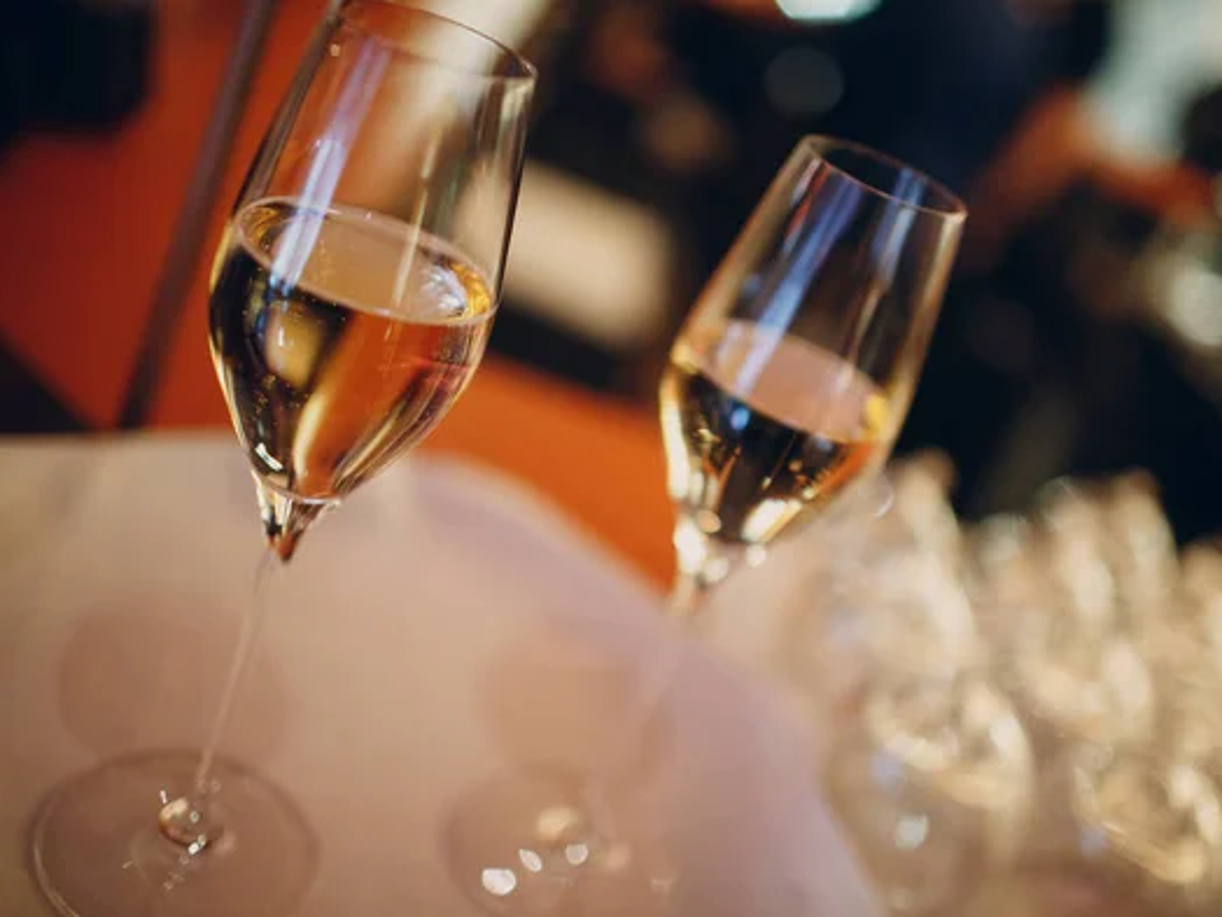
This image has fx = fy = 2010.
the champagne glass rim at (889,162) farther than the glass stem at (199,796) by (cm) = 7.4
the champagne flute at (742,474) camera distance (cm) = 54.3
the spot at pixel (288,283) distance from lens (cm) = 44.4
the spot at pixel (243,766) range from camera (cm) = 50.0
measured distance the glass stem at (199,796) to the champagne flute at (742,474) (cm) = 16.5
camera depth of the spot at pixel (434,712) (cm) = 55.1
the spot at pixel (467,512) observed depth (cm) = 65.2
